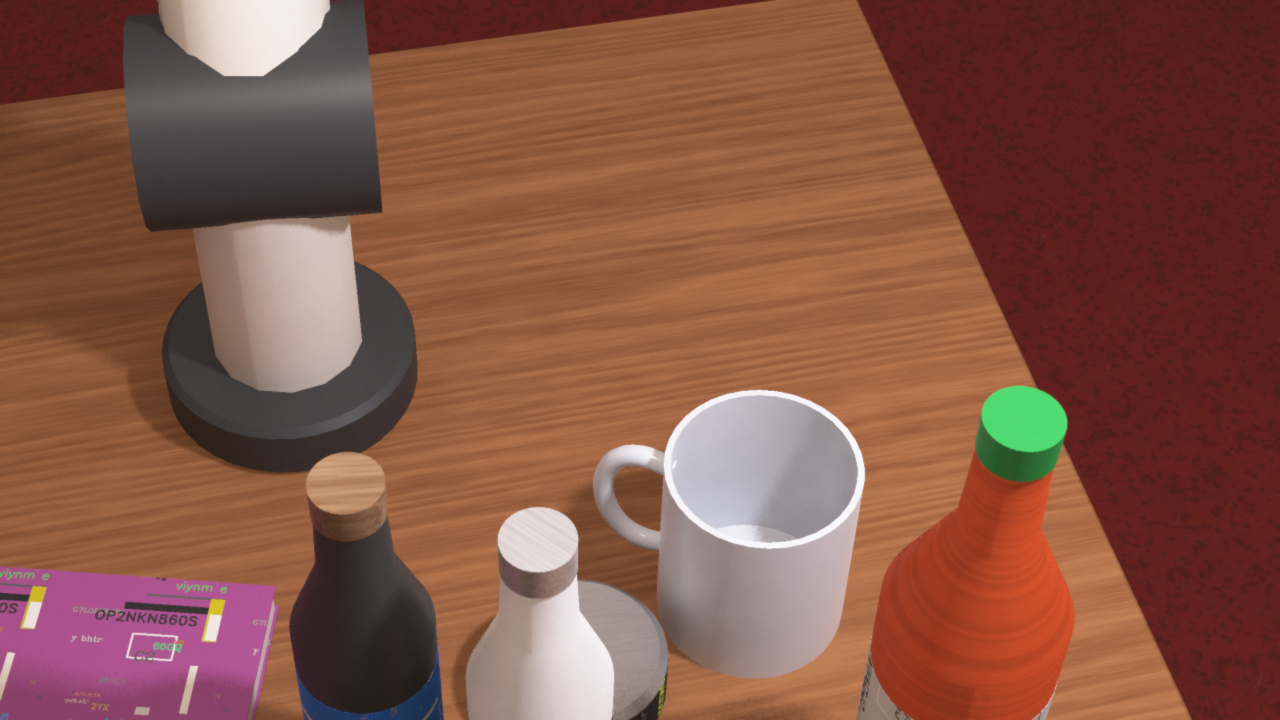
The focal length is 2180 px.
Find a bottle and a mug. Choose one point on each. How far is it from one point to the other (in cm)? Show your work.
Bottle: pixel (361, 607), depth ≈ 86.0 cm
Mug: pixel (752, 495), depth ≈ 108.4 cm
Offset across the image ≈ 16.8 cm
Depth offset = 108.4 − 86.0 = 22.4 cm
Distance = √(offset across the image² + depth offset²) = √(16.8² + 22.4²) = 28.0 cm
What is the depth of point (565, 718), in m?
0.861
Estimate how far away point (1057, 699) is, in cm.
104.4
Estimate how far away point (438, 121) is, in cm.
129.7
